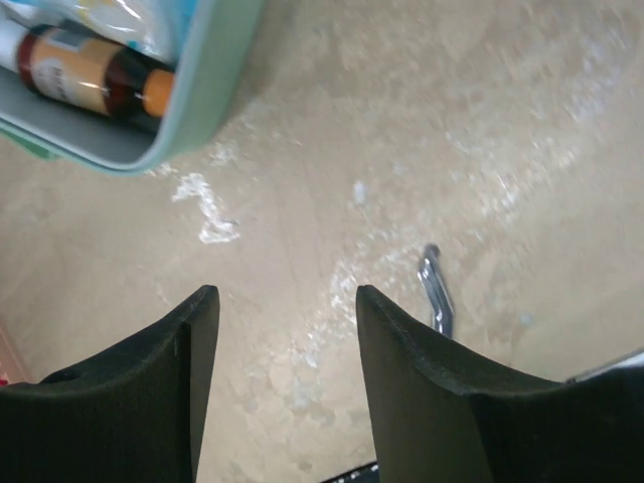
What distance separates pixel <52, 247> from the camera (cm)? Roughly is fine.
36 cm

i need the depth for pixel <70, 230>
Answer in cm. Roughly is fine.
35 cm

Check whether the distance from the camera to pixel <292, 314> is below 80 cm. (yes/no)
yes

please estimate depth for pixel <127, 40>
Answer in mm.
258 mm

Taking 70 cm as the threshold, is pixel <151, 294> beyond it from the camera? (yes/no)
no

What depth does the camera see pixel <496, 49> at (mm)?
265 mm

